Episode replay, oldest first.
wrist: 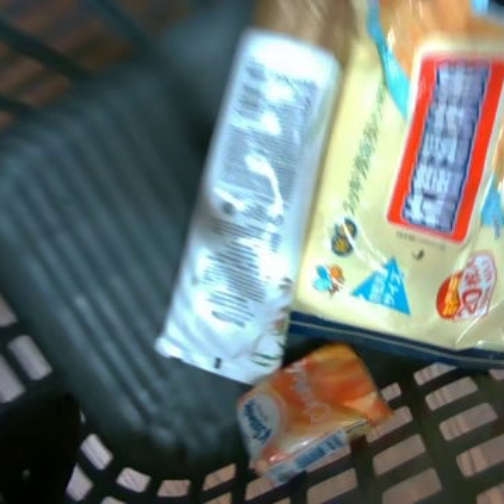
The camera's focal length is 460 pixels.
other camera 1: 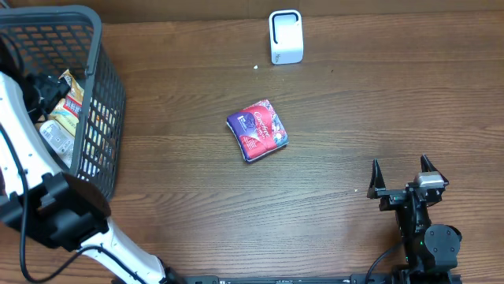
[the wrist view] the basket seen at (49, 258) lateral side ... left
